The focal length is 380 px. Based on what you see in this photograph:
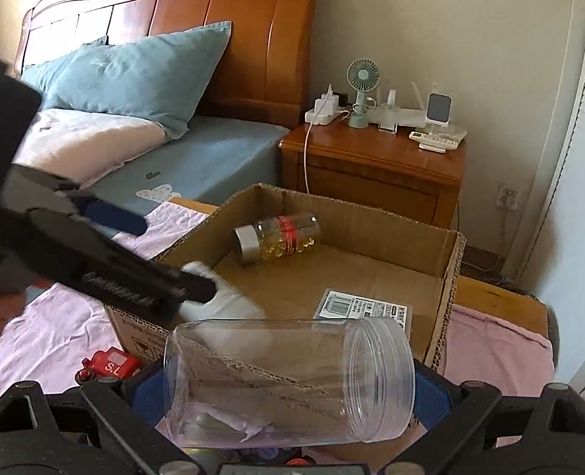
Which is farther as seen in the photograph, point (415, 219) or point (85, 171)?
point (415, 219)

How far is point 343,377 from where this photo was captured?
114 millimetres

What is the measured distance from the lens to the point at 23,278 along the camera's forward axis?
167 mm

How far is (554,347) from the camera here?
720 mm

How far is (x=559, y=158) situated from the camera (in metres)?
0.980

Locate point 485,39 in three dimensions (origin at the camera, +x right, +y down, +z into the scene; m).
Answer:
(0.582, -0.617, 0.946)

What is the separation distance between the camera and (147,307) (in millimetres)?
173

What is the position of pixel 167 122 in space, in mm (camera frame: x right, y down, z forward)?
(-343, -322, 987)

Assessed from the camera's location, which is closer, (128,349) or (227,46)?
(128,349)

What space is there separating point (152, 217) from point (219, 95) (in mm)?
791

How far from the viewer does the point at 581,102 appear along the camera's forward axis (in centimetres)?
83.8

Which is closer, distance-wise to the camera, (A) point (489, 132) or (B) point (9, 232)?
(B) point (9, 232)

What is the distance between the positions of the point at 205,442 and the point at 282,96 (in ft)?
3.666

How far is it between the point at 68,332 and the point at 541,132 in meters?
1.303

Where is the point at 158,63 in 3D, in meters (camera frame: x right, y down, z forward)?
(-0.394, -0.527, 1.009)

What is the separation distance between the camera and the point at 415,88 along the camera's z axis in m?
1.115

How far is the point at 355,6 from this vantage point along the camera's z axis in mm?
1050

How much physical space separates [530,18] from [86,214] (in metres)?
1.237

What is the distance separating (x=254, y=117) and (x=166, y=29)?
495 mm

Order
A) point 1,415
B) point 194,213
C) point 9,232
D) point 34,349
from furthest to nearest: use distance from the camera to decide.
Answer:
point 194,213, point 34,349, point 9,232, point 1,415

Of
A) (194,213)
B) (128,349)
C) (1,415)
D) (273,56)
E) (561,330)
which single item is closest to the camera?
(1,415)

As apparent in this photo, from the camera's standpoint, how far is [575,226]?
2.581 feet

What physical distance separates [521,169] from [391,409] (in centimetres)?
126.0
